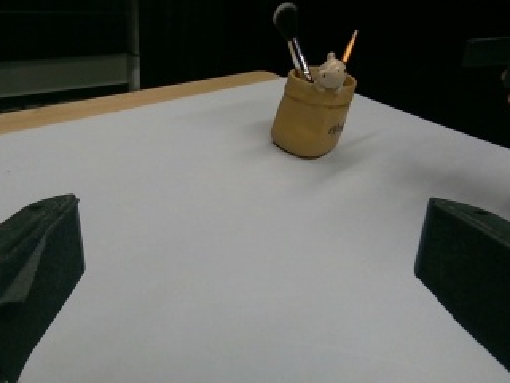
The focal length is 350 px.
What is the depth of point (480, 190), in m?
0.36
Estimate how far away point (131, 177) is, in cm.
31.3
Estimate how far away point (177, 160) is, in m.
0.35
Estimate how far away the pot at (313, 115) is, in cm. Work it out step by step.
True span: about 7.2 cm
Edges: (281, 103), (345, 122)
Span in the image = sqrt((345 - 281)^2 + (122 - 103)^2) = 67 px
Distance from the camera = focal length * true span / span in the image = 350 * 7.2 / 67 = 37.6 cm
